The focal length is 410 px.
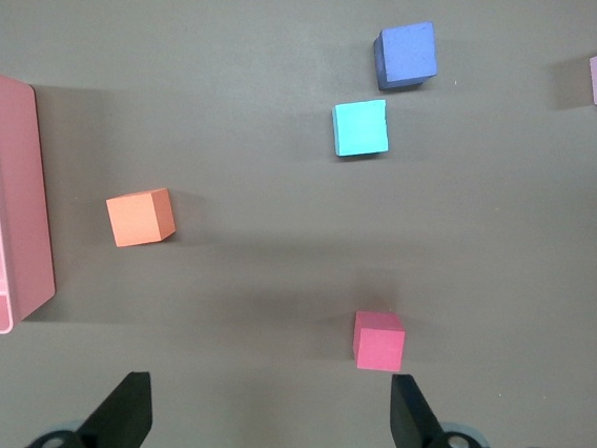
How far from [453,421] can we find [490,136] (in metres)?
0.424

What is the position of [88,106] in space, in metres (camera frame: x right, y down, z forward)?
(-0.282, -0.157, 0.546)

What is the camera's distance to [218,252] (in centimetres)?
57.7

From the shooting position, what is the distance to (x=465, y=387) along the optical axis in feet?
1.980

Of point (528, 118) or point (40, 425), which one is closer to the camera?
point (528, 118)

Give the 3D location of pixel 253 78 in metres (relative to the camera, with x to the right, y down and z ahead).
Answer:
(-0.058, -0.190, 0.533)

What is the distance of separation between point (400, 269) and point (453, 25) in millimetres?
325

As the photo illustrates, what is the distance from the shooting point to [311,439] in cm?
62.5

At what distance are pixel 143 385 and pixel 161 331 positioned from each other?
492mm

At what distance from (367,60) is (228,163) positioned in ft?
0.741

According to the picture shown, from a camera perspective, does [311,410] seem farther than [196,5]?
Yes

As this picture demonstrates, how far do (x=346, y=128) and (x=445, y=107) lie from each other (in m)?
0.149

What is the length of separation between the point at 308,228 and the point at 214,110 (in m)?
0.202

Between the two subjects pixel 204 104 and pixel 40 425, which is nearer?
pixel 204 104

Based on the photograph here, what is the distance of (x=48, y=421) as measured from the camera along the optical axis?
634mm

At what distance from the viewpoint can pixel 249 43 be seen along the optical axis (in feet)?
1.726

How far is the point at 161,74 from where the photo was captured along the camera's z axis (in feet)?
1.757

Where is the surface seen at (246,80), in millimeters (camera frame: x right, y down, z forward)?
(-68, -187, 534)

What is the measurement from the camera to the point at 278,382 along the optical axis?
61.0 centimetres

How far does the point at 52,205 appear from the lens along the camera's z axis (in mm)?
572

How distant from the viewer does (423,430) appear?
11.4cm

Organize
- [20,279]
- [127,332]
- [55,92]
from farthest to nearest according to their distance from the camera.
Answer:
[127,332] → [55,92] → [20,279]

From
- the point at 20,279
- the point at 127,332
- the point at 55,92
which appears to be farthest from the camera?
the point at 127,332
